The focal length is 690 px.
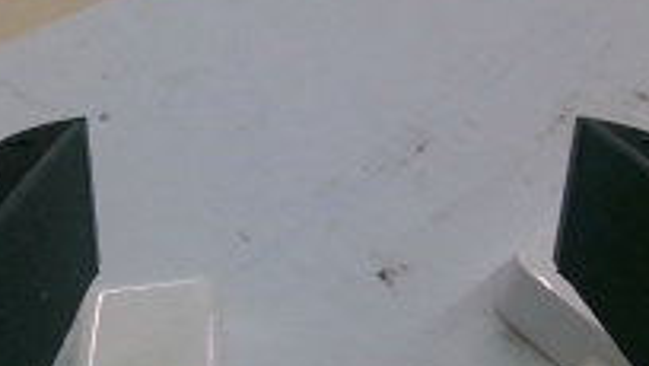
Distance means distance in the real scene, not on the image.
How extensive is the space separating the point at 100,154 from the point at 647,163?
259mm

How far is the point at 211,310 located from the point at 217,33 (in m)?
0.202

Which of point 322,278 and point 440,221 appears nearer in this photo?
point 322,278

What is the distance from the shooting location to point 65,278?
91 millimetres

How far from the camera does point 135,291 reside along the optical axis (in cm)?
22.5

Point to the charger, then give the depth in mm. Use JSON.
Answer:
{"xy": [154, 364], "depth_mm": 206}

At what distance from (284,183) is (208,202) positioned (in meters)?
0.034

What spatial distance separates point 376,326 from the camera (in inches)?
9.98

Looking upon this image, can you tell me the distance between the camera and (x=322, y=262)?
0.273 metres

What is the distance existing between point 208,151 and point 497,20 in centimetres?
19.4

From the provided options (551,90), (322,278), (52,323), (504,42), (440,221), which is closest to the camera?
(52,323)

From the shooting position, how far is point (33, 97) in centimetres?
33.4

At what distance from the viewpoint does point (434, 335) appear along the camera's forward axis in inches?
9.94

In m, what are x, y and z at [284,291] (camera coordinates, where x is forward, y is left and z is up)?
(0.262, 0.016, -0.041)

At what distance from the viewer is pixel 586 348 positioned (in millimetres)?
230

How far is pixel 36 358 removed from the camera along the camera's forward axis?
0.082 meters

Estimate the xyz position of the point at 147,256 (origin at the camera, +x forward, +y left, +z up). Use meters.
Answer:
(0.268, 0.070, -0.029)
